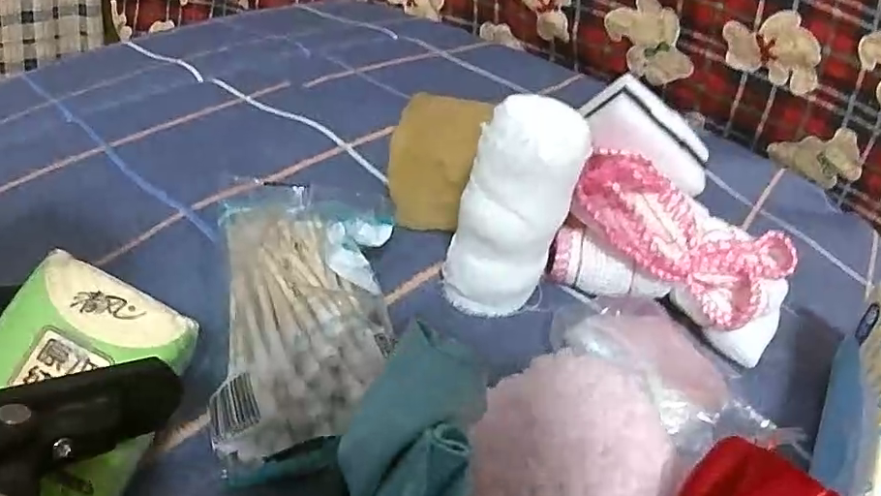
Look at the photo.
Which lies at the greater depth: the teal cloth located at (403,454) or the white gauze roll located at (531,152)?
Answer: white gauze roll
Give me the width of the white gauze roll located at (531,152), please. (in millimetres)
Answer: 33
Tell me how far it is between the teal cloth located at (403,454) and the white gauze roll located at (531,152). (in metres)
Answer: 0.108
